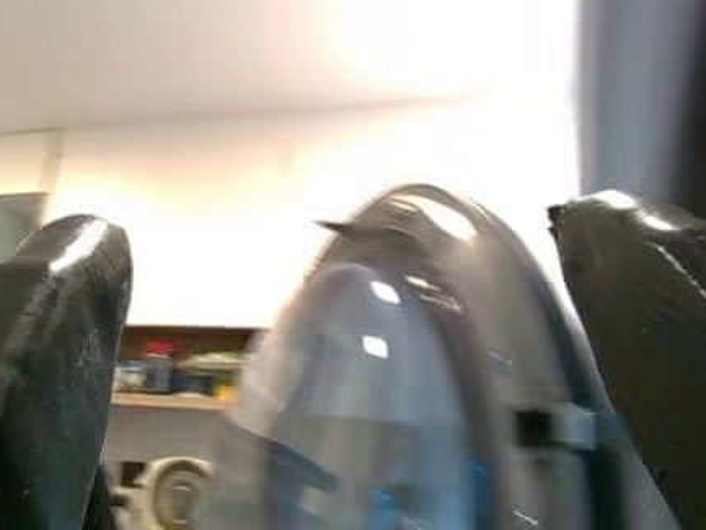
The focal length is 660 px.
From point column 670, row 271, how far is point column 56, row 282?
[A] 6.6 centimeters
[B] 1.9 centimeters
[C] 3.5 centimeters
A

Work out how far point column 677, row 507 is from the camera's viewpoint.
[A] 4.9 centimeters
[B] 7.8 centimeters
B

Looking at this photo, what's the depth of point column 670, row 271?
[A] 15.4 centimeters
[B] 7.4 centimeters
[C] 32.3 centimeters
B

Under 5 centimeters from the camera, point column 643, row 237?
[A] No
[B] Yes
A

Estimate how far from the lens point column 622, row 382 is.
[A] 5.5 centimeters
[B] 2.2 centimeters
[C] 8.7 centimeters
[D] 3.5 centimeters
C

